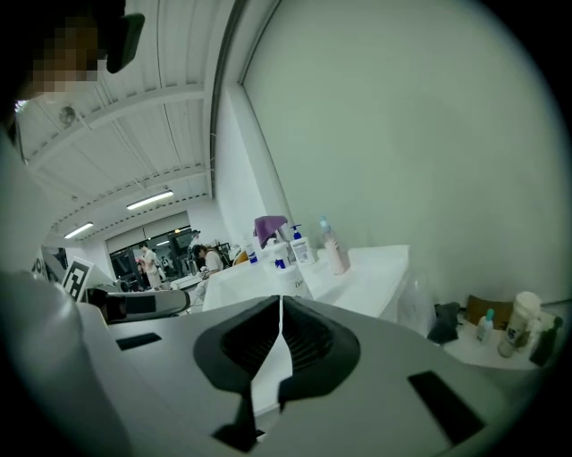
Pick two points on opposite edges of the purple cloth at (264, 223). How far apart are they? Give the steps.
True size ≈ 10.8 cm
Edge pixels: (258, 218), (274, 233)
Size in pixels = √((274 − 258)² + (233 − 218)²) = 22 px
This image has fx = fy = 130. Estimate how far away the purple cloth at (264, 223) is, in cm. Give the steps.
Depth = focal length × true size / size in pixels = 130 × 10.8 / 22 = 63.8 cm
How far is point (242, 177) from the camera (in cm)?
115.7
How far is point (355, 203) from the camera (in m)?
0.565
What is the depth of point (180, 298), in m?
0.129
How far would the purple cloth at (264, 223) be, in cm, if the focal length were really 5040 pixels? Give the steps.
Depth = focal length × true size / size in pixels = 5040 × 10.8 / 22 = 2474.2 cm
